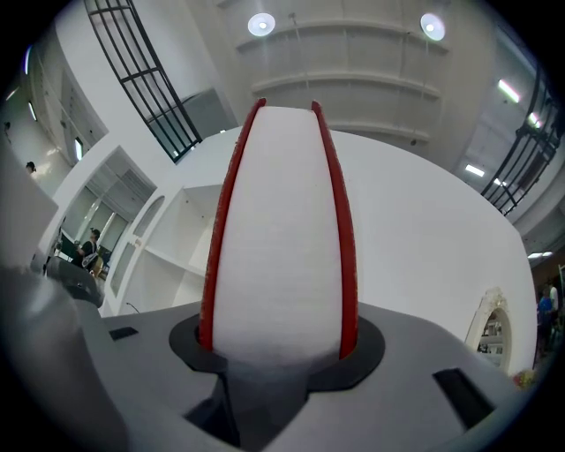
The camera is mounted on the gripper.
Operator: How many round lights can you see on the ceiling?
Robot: You can see two round lights on the ceiling.
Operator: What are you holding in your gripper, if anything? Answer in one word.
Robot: Nothing
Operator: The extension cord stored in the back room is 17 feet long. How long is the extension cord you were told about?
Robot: The extension cord is 17 feet long.
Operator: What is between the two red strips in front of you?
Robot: A white panel
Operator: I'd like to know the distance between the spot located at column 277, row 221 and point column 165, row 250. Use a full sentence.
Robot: The distance of the spot located at column 277, row 221 from point column 165, row 250 is about 0.656 meters.
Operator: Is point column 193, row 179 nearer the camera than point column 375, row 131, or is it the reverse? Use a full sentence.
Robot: Depth-wise, of point column 193, row 179 and point column 375, row 131, the nearer is point column 193, row 179.
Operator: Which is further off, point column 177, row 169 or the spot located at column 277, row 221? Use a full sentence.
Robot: Depth comparison of point column 177, row 169 and the spot located at column 277, row 221: the farther is point column 177, row 169.
